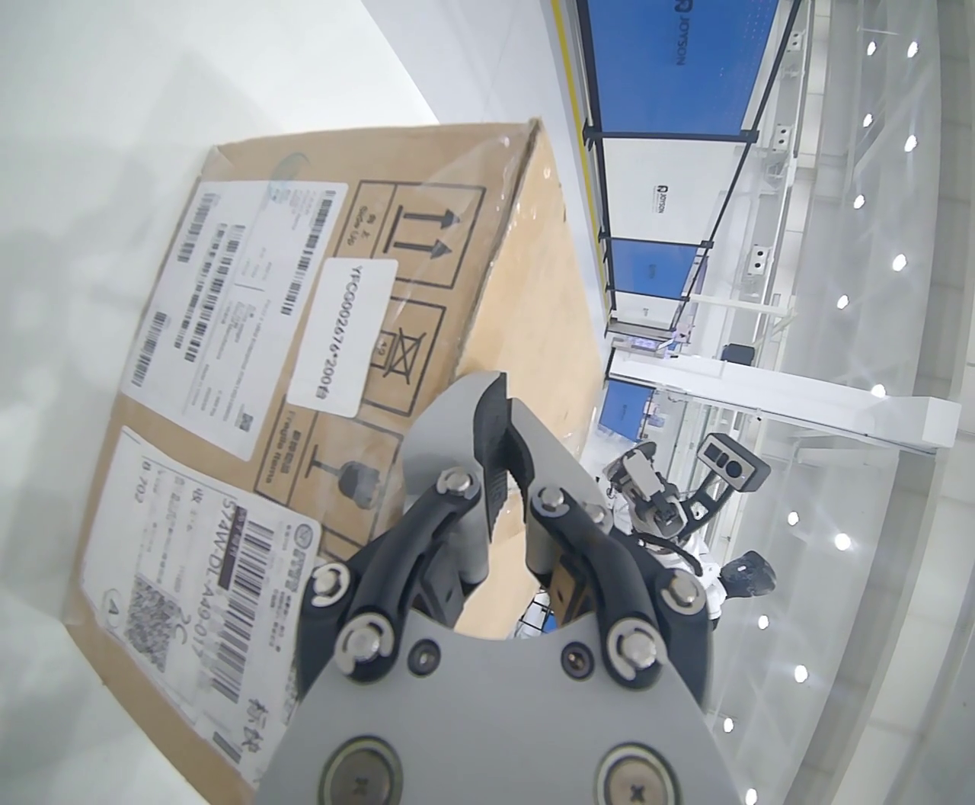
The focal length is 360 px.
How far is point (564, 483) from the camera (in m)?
0.094
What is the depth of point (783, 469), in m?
4.463
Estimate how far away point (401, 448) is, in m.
0.093
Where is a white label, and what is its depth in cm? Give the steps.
Pixel: (208, 356)
Endpoints: (183, 427), (272, 182)
Apparent size = √((272 − 183)² + (427 − 182)²) = 261 px
Real size ≈ 9.7 cm
Distance = focal length × real size ÷ apparent size = 360 × 9.7 ÷ 261 = 13.4 cm
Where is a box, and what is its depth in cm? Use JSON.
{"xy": [337, 275], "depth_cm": 11.5}
